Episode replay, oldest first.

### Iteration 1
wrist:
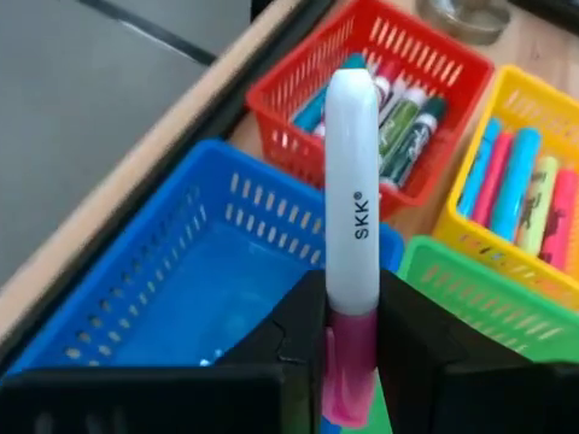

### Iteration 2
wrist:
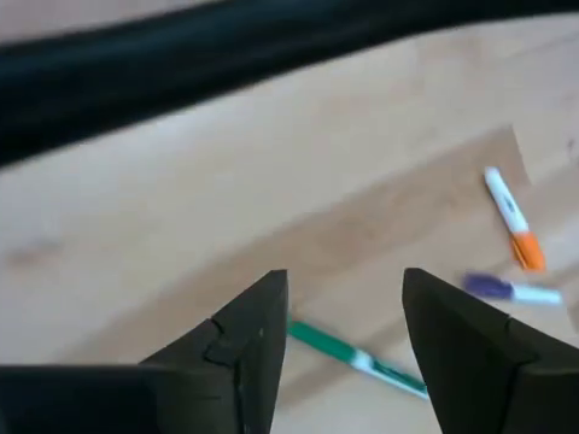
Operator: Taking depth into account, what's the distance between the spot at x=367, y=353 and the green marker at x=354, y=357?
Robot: 10 millimeters.
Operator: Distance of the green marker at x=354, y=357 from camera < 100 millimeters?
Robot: Nope.
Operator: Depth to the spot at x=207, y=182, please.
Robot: 223 millimeters.
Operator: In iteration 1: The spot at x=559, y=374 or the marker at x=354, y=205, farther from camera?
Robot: The marker at x=354, y=205.
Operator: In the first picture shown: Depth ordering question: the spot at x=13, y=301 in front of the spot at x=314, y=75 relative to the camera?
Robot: Yep.
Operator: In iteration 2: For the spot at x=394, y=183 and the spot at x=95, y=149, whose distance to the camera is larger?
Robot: The spot at x=394, y=183.
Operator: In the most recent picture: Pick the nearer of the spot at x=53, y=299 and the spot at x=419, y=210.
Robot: The spot at x=53, y=299.
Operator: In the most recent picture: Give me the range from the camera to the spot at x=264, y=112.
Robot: 230 millimeters.
